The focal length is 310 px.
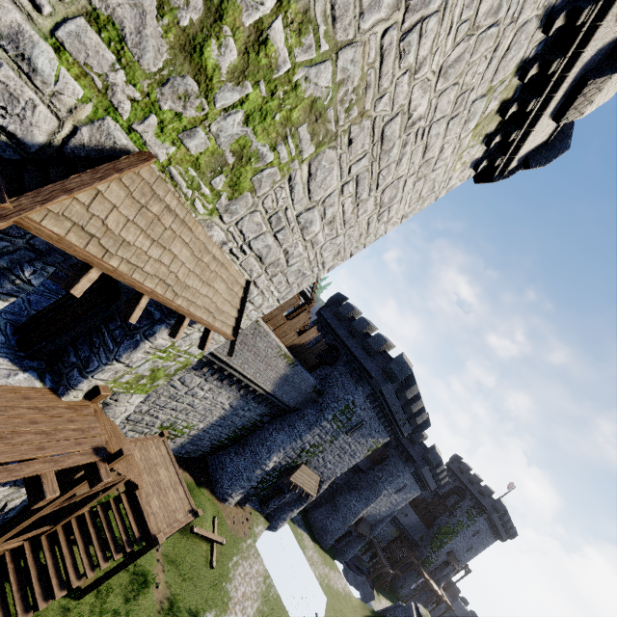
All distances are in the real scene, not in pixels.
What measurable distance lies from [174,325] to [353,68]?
5411mm

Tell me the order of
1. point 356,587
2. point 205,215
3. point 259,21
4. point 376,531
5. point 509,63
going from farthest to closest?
point 356,587, point 376,531, point 509,63, point 205,215, point 259,21

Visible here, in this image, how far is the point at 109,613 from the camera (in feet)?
36.7

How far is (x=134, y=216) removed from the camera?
4.18 m

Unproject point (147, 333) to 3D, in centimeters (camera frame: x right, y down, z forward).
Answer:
(-375, 57, 717)

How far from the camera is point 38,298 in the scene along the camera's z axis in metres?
8.25

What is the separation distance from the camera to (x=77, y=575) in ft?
30.3

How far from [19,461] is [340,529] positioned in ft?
127

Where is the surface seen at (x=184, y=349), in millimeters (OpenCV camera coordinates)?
(-3630, 1201, 9039)

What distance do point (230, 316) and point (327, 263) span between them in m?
3.65

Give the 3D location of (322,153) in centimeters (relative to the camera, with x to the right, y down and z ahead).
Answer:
(26, -291, 580)

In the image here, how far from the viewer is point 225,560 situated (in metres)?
19.1

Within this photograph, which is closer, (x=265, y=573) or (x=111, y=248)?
(x=111, y=248)

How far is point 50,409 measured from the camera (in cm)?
662

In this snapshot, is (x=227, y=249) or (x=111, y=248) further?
(x=227, y=249)

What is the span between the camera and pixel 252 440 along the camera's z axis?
2359cm

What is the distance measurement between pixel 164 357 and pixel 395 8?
29.1 ft

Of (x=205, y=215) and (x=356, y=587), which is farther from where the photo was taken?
(x=356, y=587)

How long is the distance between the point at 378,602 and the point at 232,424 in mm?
38178

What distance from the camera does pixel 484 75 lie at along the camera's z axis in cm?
666

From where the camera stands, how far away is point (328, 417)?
23.7 metres

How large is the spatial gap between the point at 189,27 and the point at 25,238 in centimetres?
326

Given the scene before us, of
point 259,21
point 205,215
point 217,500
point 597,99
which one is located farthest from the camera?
point 217,500
